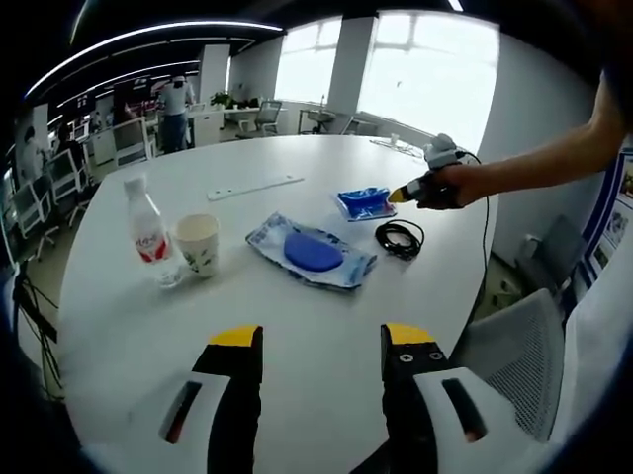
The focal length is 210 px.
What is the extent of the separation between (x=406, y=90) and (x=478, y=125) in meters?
1.005

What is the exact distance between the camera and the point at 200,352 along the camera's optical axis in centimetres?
19.3

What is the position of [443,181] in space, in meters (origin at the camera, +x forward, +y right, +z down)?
(0.328, 0.222, -0.100)

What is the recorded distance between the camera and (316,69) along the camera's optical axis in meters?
2.894

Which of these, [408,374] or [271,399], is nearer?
[408,374]

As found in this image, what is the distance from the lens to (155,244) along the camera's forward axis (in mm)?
203

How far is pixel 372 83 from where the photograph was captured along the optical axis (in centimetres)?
229.6

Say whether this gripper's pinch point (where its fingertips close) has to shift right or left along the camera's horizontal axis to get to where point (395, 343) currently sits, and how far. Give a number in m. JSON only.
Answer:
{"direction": "right", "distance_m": 0.038}

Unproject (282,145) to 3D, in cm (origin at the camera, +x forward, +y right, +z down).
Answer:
(93.4, -19.3, -43.6)

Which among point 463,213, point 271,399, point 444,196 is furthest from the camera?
point 463,213

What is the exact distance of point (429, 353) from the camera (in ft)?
0.242

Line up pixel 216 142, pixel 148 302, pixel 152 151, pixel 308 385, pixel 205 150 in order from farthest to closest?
pixel 216 142
pixel 152 151
pixel 205 150
pixel 148 302
pixel 308 385

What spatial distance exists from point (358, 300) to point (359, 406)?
0.515ft

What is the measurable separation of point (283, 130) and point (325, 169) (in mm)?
3528

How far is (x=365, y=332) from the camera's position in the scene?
25.6 centimetres

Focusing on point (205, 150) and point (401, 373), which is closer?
point (401, 373)

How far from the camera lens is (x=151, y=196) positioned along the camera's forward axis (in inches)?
17.41

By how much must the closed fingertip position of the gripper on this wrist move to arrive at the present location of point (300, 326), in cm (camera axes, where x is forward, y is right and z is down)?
(12.8, -2.6, 6.7)

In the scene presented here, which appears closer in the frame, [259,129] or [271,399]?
[271,399]

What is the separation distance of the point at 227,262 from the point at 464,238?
59.4 cm

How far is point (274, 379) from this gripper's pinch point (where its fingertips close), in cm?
13.8

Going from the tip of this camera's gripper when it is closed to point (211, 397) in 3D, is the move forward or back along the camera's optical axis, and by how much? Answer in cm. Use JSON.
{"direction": "back", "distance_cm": 7.8}

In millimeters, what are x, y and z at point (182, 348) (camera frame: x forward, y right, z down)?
(188, -173, 139)

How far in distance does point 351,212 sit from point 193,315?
338 millimetres

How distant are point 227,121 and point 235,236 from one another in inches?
194.96

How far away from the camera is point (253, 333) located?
0.096 metres

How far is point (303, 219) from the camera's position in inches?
17.66
